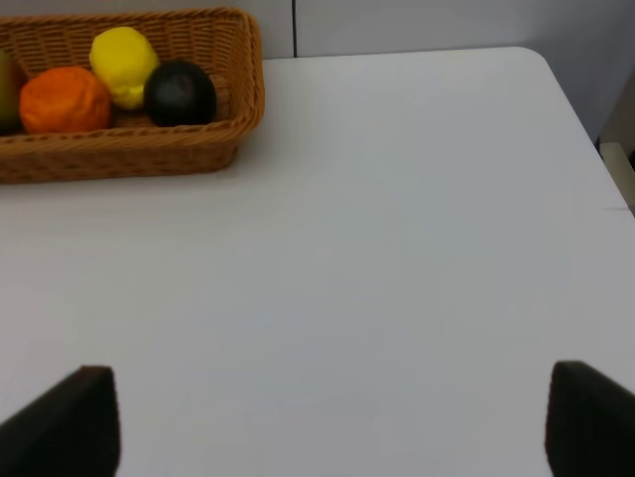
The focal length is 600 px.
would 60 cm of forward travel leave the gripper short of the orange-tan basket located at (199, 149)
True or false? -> false
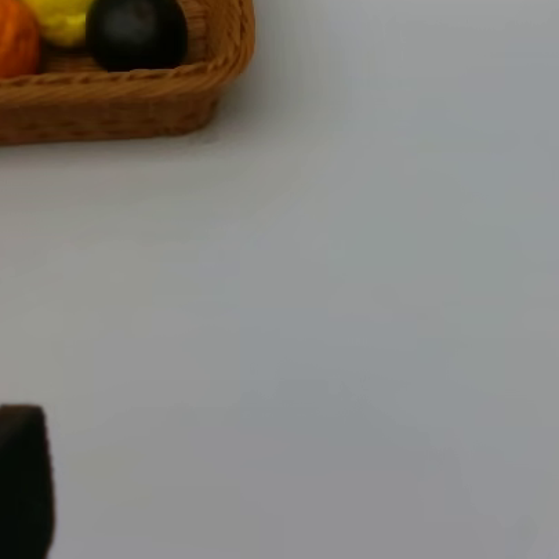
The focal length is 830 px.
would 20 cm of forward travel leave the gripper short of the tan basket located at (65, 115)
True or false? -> true
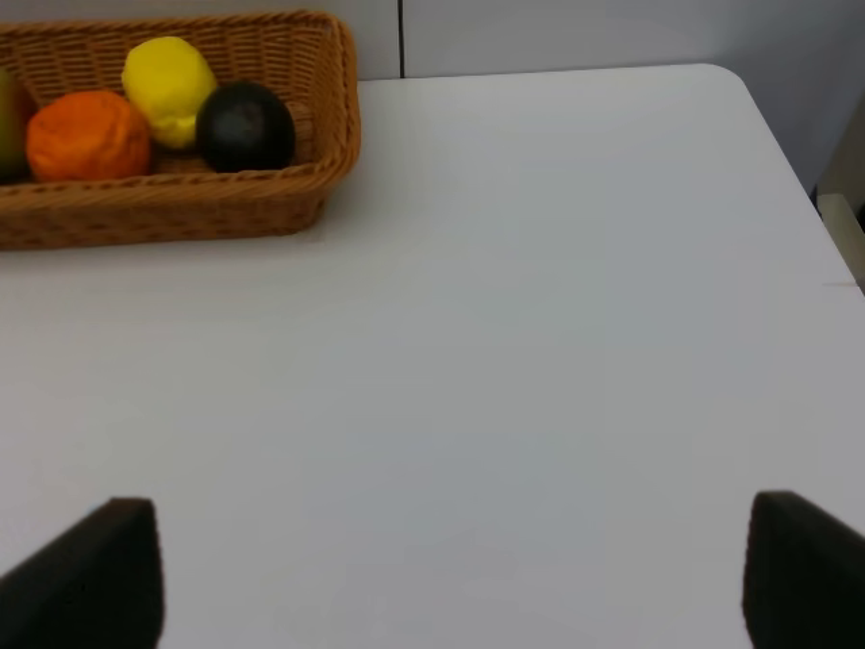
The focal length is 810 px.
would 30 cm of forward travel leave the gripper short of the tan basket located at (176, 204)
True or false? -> true
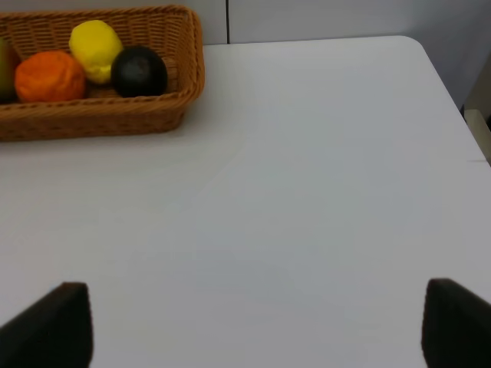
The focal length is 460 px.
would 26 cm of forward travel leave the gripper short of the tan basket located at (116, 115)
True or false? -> true
